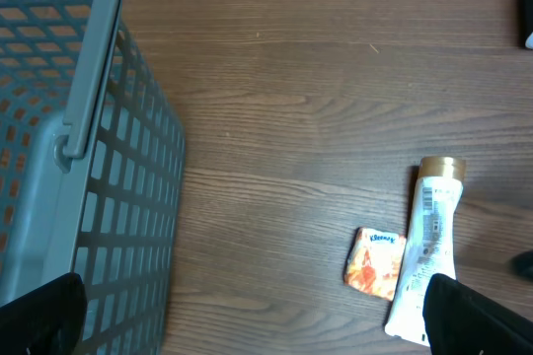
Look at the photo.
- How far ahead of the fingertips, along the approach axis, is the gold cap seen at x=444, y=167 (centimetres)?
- 25.8 cm
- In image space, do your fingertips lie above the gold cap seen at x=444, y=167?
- No
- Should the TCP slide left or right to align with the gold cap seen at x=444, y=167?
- Right
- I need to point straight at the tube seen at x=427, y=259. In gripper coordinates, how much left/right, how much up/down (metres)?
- 0.196 m to the right, 0.163 m down
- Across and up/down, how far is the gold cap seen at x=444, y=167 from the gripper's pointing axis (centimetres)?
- 21.9 cm to the right, 7.4 cm down
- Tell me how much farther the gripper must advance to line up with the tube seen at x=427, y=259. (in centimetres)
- 20.6 cm
